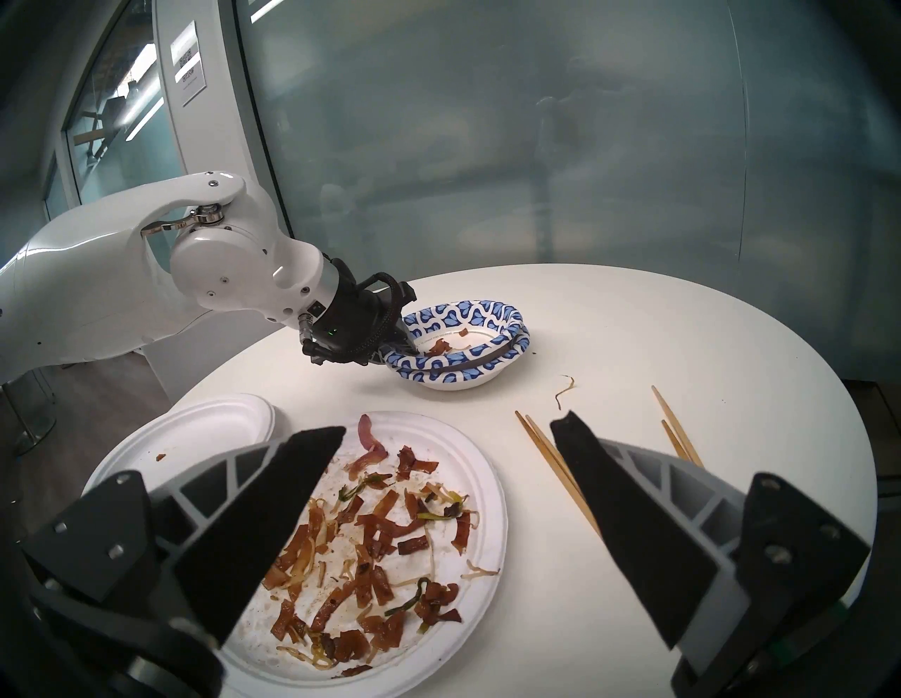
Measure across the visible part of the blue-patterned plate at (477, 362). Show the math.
True size: about 17.0 cm
Edges: (382, 357), (528, 334)
Size in pixels = sqrt((528 - 382)^2 + (357 - 334)^2) = 148 px
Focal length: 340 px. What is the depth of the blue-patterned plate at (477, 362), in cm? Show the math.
Distance = focal length * true size / size in pixels = 340 * 17.0 / 148 = 39.1 cm
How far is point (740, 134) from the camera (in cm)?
52.5
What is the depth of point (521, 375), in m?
0.409
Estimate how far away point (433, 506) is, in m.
0.263
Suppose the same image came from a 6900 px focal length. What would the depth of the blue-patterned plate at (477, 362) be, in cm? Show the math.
Distance = focal length * true size / size in pixels = 6900 * 17.0 / 148 = 792.6 cm
